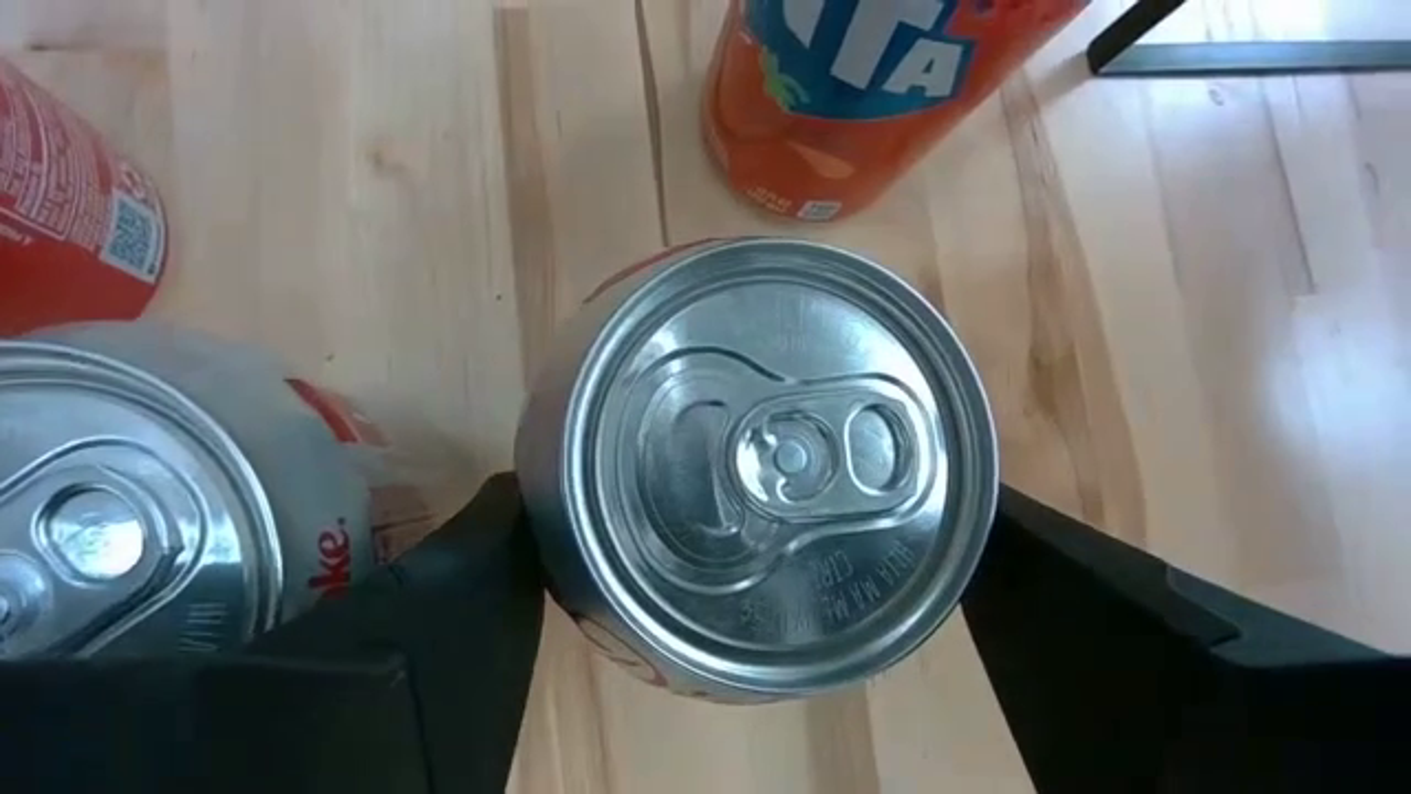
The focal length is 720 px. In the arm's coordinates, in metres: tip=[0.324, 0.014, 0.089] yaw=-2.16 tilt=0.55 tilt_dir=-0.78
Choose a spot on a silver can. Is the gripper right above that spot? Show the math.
Silver can: pixel (759, 459)
Where the gripper would land: (772, 511)
Gap right in the image ~ -0.007 m
Gap up in the image ~ 0.006 m
Image right, in the arm's axes = (cos(yaw), sin(yaw)) = (cos(-2.16), sin(-2.16)) = (-0.556, -0.831)
Image up, in the arm's axes = (-sin(yaw), cos(yaw)) = (0.831, -0.556)
Move = gap right * image right + gap up * image up = -0.007 * (-0.556, -0.831) + 0.006 * (0.831, -0.556) = (0.009, 0.002) m
Goal = tip + move = (0.324, 0.014) + (0.009, 0.002) = (0.333, 0.016) m
Length of the move = sqrt(0.009**2 + 0.002**2) = 0.009 m
Lined up (within 0.02 m)? 0.009 < 0.02, so yes
